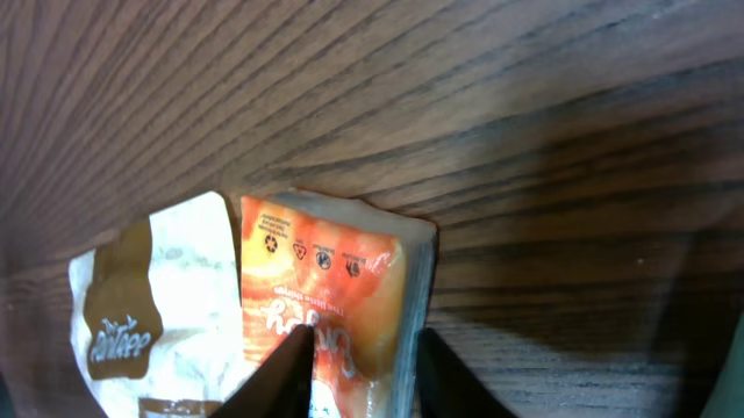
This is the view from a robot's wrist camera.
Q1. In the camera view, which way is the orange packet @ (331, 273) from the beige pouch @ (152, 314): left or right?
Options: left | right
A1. right

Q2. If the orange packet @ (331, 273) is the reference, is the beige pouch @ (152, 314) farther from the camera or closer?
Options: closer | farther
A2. farther

